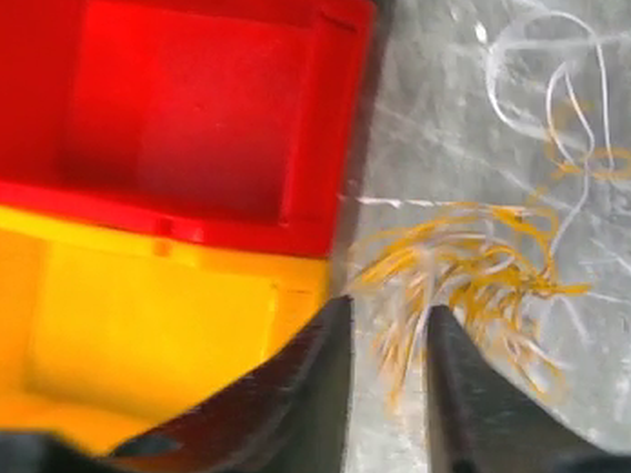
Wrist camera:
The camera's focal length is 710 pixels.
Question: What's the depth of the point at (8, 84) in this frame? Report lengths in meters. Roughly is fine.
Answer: Estimated at 0.37 m.

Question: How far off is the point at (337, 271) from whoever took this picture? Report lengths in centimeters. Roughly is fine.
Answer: Around 36 cm.

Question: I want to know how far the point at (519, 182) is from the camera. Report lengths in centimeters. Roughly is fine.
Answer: It's roughly 33 cm from the lens.

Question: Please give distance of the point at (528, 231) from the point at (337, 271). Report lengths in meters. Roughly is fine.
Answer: Around 0.10 m.

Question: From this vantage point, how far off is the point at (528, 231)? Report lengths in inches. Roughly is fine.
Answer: Roughly 13 in.

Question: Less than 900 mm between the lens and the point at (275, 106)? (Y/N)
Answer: Y

